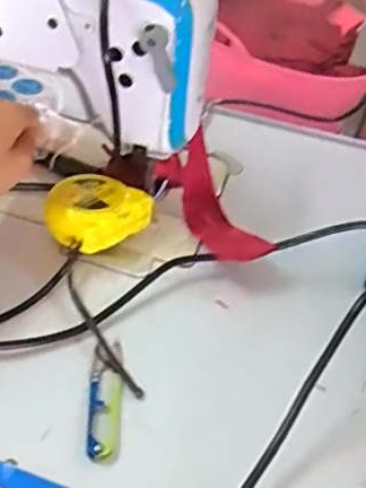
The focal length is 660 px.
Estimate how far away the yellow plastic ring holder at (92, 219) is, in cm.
58.0
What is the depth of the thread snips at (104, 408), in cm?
45.8
